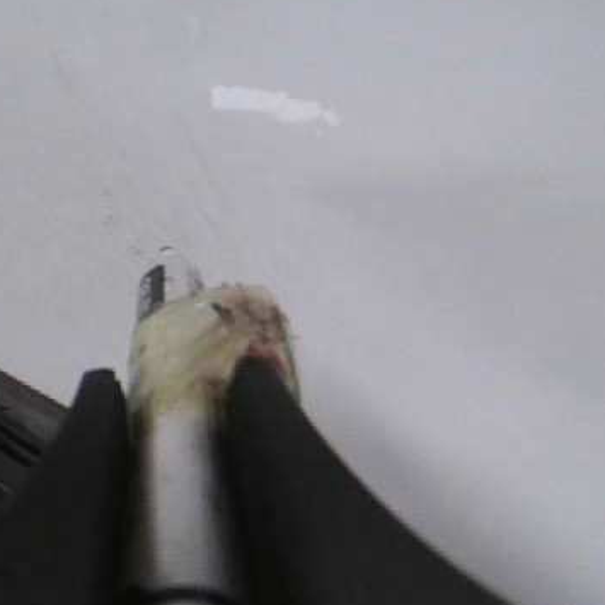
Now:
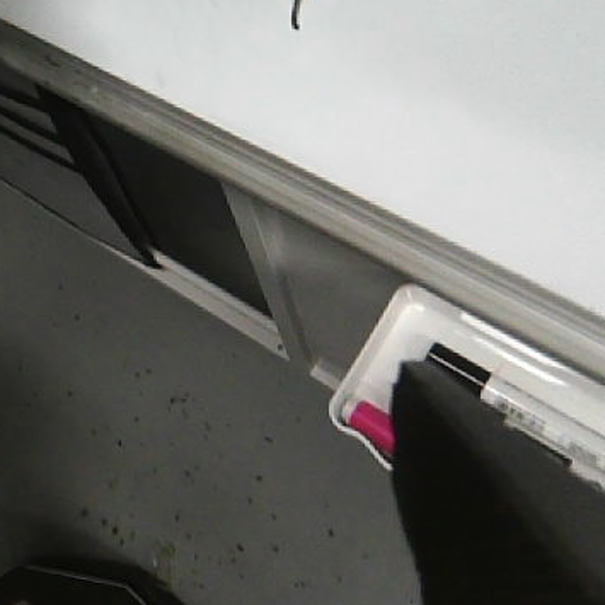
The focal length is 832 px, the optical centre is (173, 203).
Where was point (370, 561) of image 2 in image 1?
out of view
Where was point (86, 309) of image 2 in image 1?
out of view
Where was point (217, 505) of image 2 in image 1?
out of view
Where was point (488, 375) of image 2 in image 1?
out of view
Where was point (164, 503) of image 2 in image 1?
out of view
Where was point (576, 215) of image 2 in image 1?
out of view
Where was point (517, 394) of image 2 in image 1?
out of view
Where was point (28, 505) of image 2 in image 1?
out of view
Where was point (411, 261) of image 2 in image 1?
out of view
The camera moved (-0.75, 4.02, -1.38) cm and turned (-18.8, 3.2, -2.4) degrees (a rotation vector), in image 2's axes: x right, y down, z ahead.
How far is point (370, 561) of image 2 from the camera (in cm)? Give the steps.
Same point in image 1: out of view, so can't triangulate
Depth by eye: about 102.3 cm
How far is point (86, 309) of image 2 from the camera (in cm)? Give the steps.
Same point in image 1: out of view, so can't triangulate
Depth by eye: about 129.5 cm
